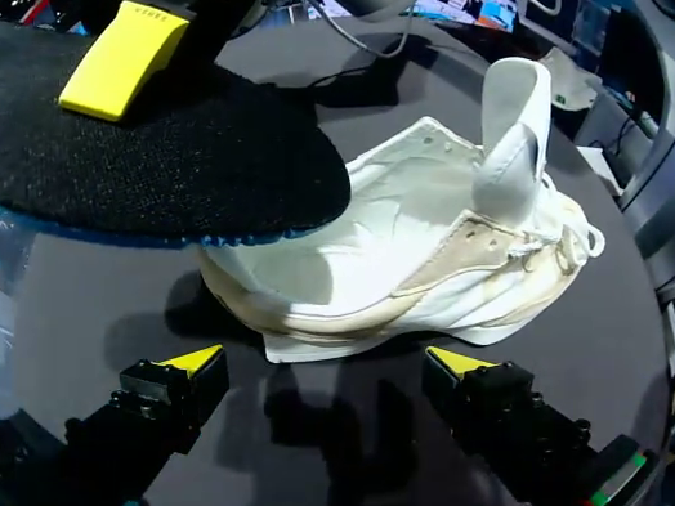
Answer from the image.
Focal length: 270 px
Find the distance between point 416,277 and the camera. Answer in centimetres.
Approximately 10.5 centimetres.
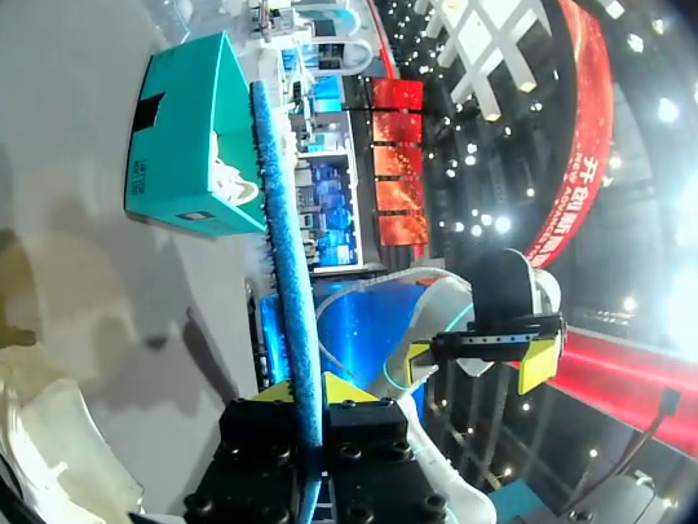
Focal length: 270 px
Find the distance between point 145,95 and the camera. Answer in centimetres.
Approximately 27.7 centimetres.
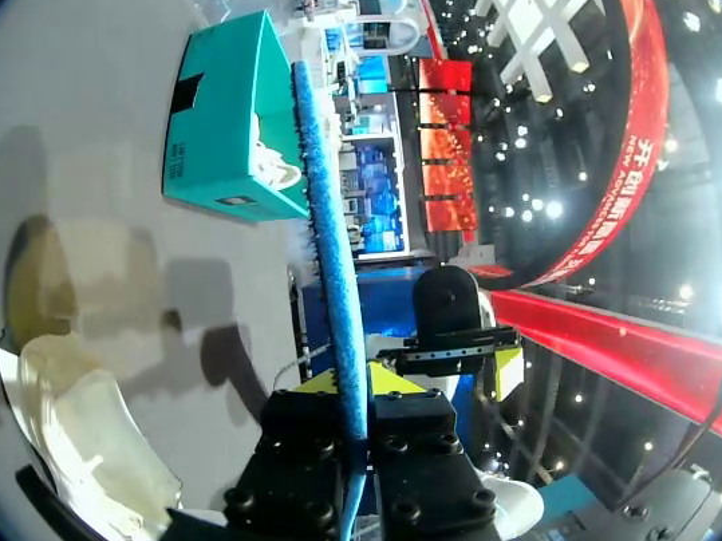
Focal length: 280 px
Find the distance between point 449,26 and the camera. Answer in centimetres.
Approximately 552.1 centimetres.
